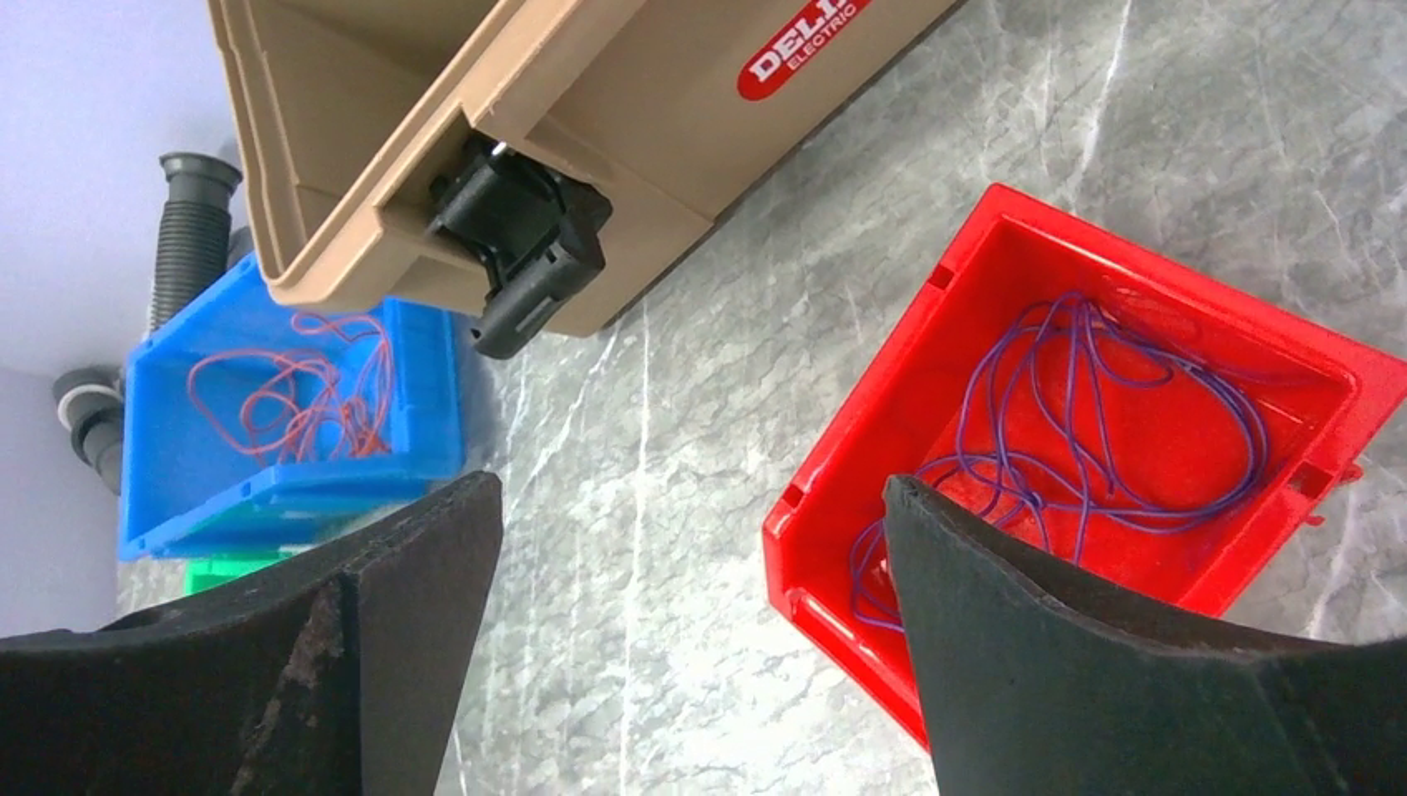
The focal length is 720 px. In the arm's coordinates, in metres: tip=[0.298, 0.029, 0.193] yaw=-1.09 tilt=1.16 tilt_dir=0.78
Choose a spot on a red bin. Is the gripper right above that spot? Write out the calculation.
Red bin: pixel (838, 572)
Spot straight below the gripper: (951, 515)
Offset right in the picture ≈ -0.040 m
Offset up in the picture ≈ -0.023 m
Picture right, in the arm's axes = (cos(yaw), sin(yaw)) = (cos(-1.09), sin(-1.09)) = (0.462, -0.887)
Picture up, in the arm's axes = (-sin(yaw), cos(yaw)) = (0.887, 0.462)
Move = offset right * picture right + offset up * picture up = -0.040 * (0.462, -0.887) + (-0.023) * (0.887, 0.462) = (-0.039, 0.025) m
New position = tip + move = (0.298, 0.029) + (-0.039, 0.025) = (0.259, 0.054) m
Distance to move = sqrt((-0.039)^2 + 0.025^2) = 0.046 m
Lined up (within 0.02 m)? 0.046 >= 0.02, so no
